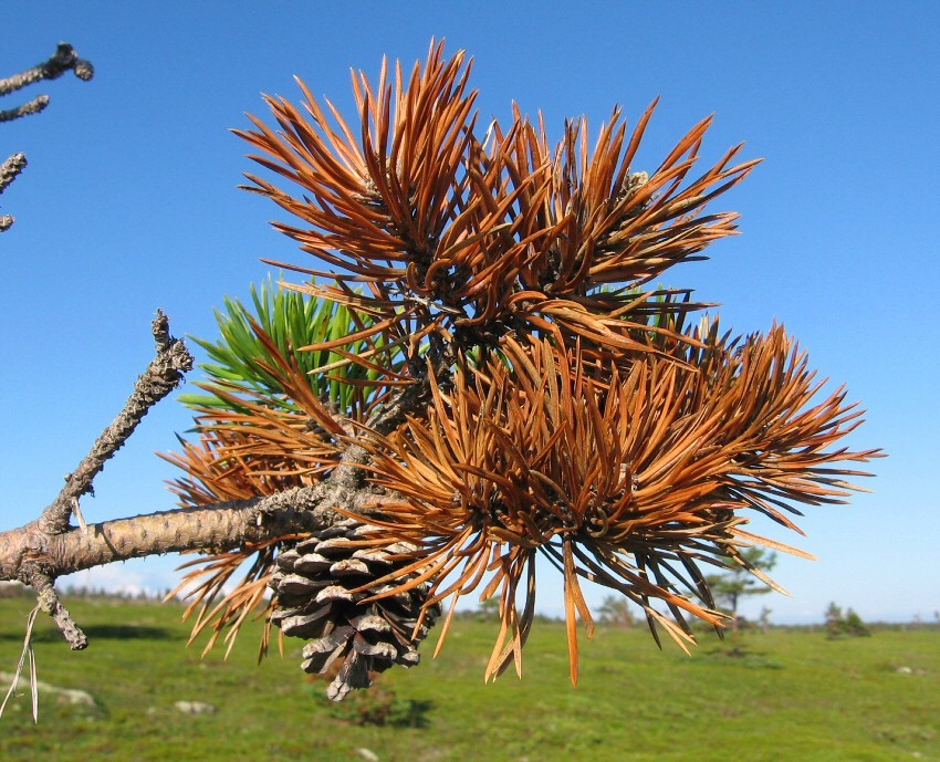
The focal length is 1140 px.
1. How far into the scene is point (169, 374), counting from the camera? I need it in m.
The estimated depth of point (169, 374) from the camera is 0.282 meters.
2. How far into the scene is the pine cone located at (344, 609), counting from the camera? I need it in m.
The estimated depth of the pine cone located at (344, 609) from the camera is 0.308 meters.
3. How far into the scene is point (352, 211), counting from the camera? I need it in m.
The estimated depth of point (352, 211) from the camera is 0.292 meters.
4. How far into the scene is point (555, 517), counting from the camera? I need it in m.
The estimated depth of point (555, 517) from the camera is 0.288 meters.
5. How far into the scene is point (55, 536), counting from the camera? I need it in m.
The estimated depth of point (55, 536) from the camera is 0.299 meters.
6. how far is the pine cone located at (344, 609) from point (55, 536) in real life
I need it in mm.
Going straight from point (55, 536) to the pine cone located at (344, 609) covers 78 millimeters.
